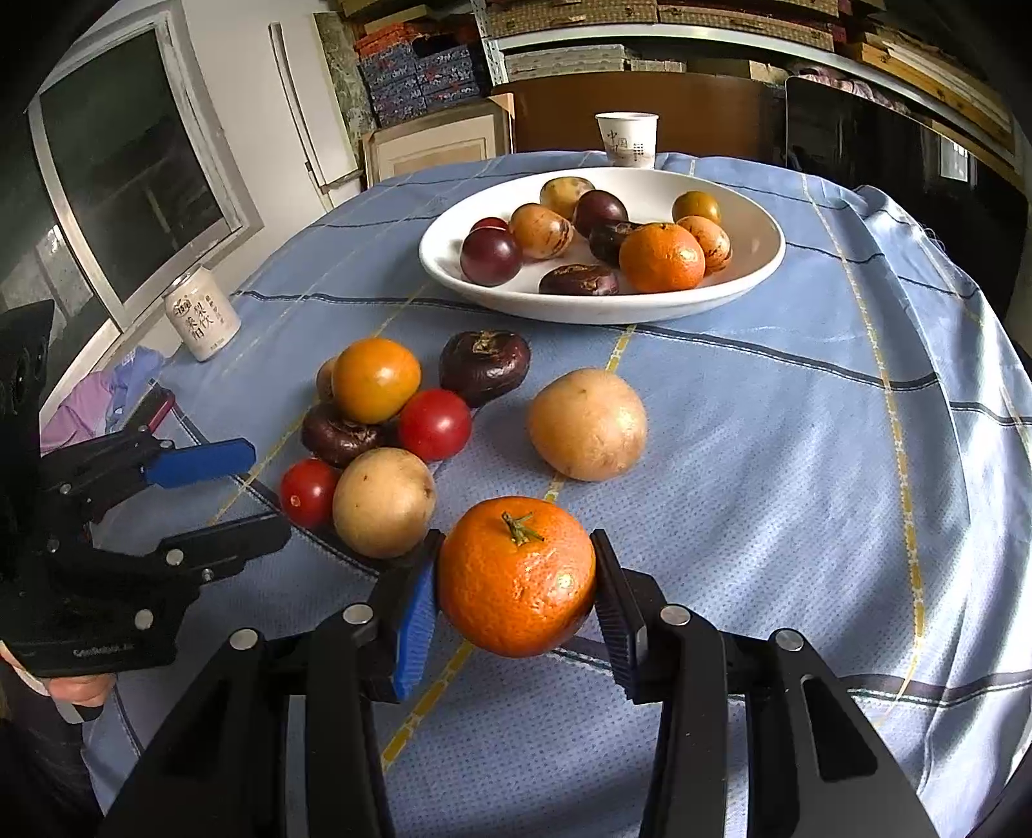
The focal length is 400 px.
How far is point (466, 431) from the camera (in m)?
0.165
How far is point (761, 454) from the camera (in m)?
0.146
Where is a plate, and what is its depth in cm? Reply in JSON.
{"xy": [646, 193], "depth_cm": 30.3}
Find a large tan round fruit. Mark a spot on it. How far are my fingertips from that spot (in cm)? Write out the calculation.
Where the fingertips would meet: at (523, 548), depth ~ 12.9 cm
Large tan round fruit: at (585, 423), depth ~ 14.0 cm
Ahead = object depth - fingertip depth = 14.0 - 12.9 = 1.1 cm
Right of the fingertips ~ 2.2 cm
Down from the fingertips ~ -4.2 cm
Distance = sqrt(ahead**2 + right**2 + down**2) = sqrt(1.1**2 + 2.2**2 + (-4.2)**2) = 4.9 cm
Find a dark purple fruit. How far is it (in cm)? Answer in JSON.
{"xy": [492, 257], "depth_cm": 22.4}
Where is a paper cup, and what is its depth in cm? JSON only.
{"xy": [629, 135], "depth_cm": 33.5}
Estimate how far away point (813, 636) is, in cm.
9.7
